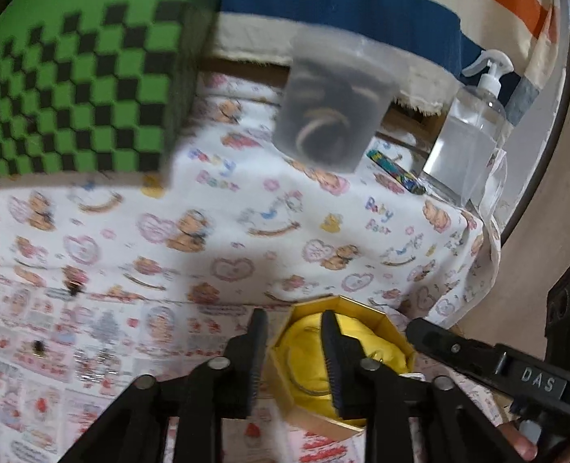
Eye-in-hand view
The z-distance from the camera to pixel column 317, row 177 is 0.170 m.
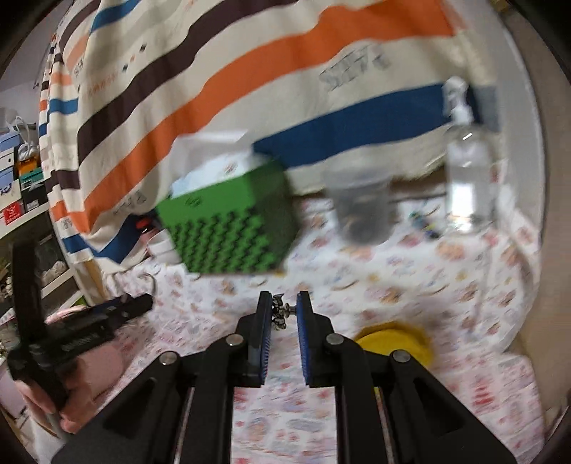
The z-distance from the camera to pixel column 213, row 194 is 0.257 m.
